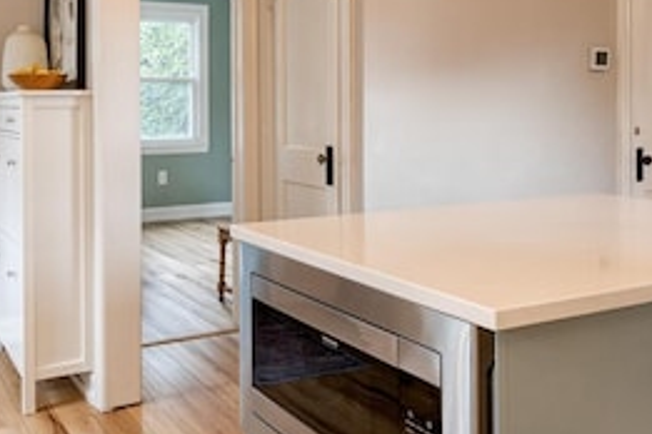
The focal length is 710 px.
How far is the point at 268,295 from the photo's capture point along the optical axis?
1605 millimetres

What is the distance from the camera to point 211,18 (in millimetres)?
6916

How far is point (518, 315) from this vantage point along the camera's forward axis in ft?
3.74

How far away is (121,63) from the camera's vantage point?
261 cm

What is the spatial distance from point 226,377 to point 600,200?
1.74 m

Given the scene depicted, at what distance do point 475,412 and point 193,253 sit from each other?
4573 mm

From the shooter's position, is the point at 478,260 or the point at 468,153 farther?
the point at 468,153

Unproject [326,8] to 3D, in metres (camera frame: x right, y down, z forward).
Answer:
(-0.01, -1.02, 3.40)

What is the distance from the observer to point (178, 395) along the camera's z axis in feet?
9.87

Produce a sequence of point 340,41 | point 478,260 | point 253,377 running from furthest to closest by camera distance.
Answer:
point 340,41, point 253,377, point 478,260

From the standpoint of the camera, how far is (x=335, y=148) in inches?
135

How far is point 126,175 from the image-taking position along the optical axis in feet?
8.89

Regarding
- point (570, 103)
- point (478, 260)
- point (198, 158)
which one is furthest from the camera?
point (198, 158)

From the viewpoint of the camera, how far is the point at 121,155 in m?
2.68

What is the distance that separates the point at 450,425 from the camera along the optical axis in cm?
122

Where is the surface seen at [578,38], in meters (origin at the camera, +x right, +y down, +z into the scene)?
(1.32, -0.98, 3.98)

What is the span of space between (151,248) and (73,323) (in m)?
2.95

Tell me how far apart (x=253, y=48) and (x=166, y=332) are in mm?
1578

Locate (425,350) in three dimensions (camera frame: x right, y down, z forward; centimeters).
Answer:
(15, 20, 124)

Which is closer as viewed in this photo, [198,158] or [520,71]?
[520,71]

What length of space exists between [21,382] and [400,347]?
2159 millimetres

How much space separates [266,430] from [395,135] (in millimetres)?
1943

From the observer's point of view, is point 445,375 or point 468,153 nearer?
point 445,375
